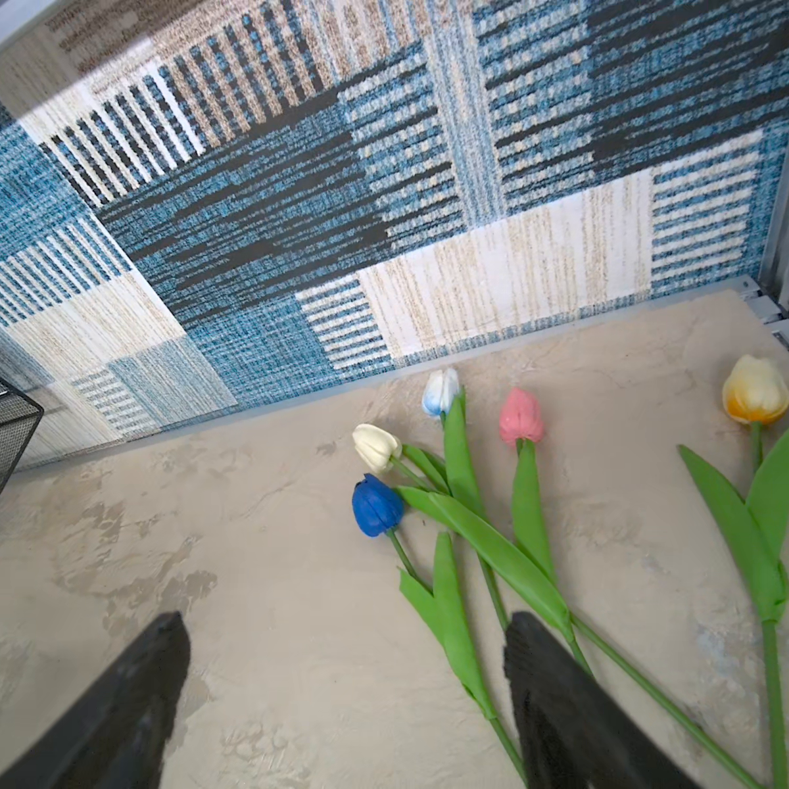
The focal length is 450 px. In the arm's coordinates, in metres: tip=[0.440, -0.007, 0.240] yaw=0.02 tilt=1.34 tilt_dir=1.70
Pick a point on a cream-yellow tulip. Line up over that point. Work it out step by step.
Cream-yellow tulip: at (757, 396)
Going straight down, the gripper lands: below the picture
Gap right in the picture ≈ 0.206 m
Gap up in the picture ≈ 0.169 m
Picture right, in the arm's axes = (cos(yaw), sin(yaw)) = (cos(0.02), sin(0.02)) = (1.000, 0.020)
Picture up, in the arm's axes = (-sin(yaw), cos(yaw)) = (-0.020, 1.000)
Move = gap right × picture right + gap up × picture up = 0.206 × (1.000, 0.020) + 0.169 × (-0.020, 1.000) = (0.203, 0.173) m
New position = tip + move = (0.440, -0.007) + (0.203, 0.173) = (0.643, 0.166) m
Length of the move = √(0.203² + 0.173²) = 0.267 m
Lined up already (within 0.02 m)? 0.267 ≥ 0.02, so no
